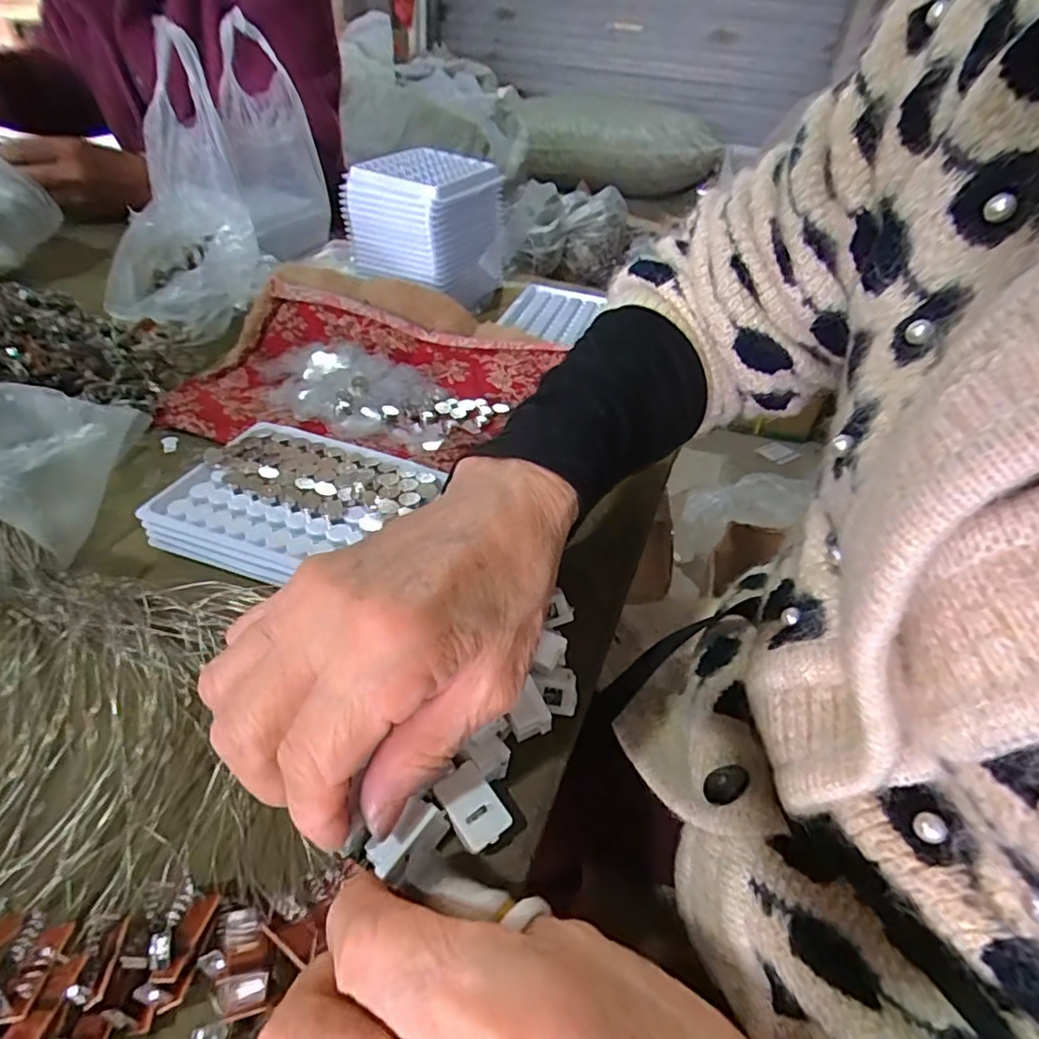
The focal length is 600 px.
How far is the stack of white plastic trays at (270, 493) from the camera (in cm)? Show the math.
Endpoints: (136, 515), (444, 476)
Actual span ≈ 16.5 cm
Apparent span = √((444 − 136)² + (515 − 476)²) = 310 px
Distance from the camera = focal length × actual span ÷ apparent span = 600 × 16.5 ÷ 310 = 31.9 cm
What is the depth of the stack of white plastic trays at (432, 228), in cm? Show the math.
Endpoints: (469, 156), (469, 309)
Actual span ≈ 14.2 cm
Apparent span = 309 − 156 = 153 px
Distance from the camera = focal length × actual span ÷ apparent span = 600 × 14.2 ÷ 153 = 55.7 cm
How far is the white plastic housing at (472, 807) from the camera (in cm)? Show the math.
Endpoints: (448, 772), (496, 842)
Actual span ≈ 3.0 cm
Apparent span = √((496 − 448)² + (842 − 772)²) = 85 px
Distance from the camera = focal length × actual span ÷ apparent span = 600 × 3.0 ÷ 85 = 21.2 cm
